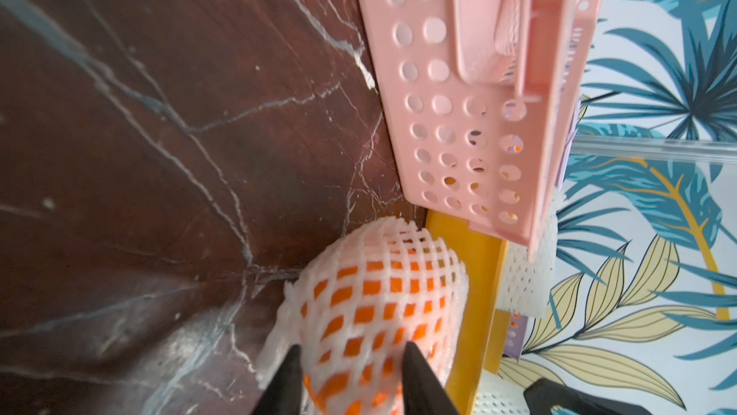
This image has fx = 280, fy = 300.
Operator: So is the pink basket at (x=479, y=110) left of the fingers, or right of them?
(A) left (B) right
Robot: B
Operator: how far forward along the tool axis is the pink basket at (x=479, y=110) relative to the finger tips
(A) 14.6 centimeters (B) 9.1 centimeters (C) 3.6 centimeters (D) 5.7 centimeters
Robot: D
